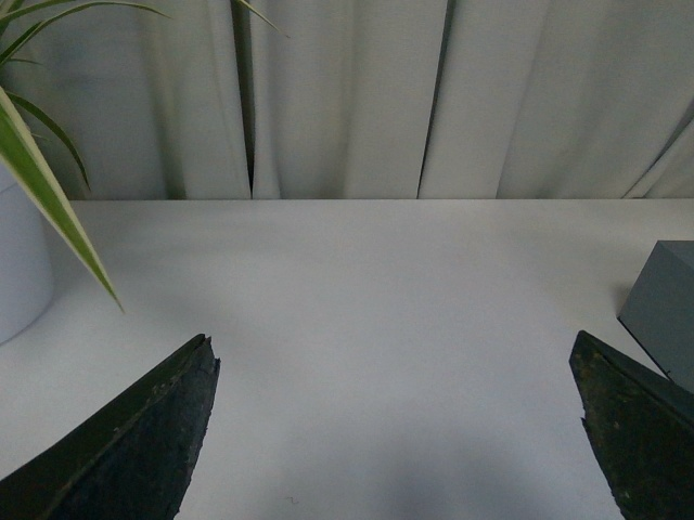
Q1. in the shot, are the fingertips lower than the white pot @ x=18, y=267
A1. yes

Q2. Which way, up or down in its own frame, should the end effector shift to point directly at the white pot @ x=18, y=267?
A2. down

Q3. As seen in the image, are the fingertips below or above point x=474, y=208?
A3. below

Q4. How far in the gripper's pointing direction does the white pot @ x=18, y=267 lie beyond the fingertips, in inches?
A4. 7.7

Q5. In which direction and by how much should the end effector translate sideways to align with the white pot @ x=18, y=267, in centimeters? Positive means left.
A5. 25.3

